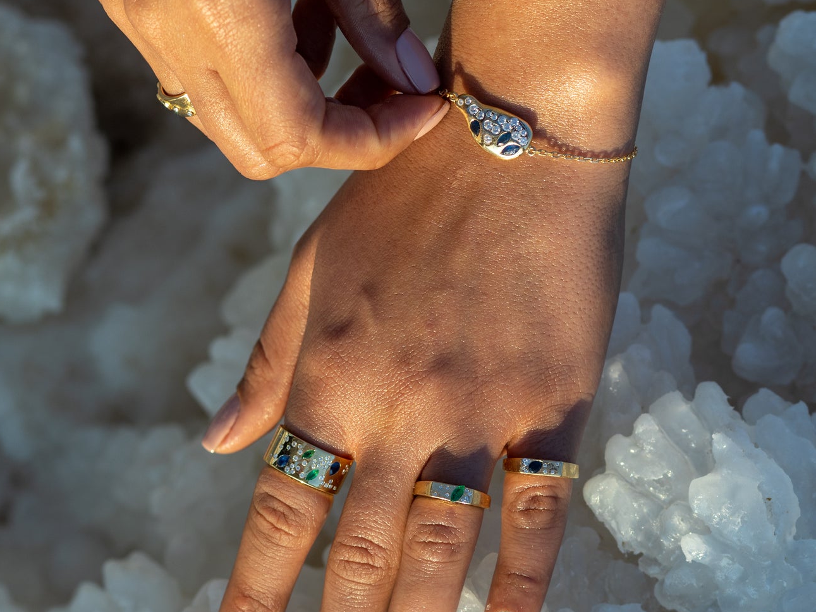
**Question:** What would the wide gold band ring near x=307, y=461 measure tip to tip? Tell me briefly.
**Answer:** About 23 mm, I think.

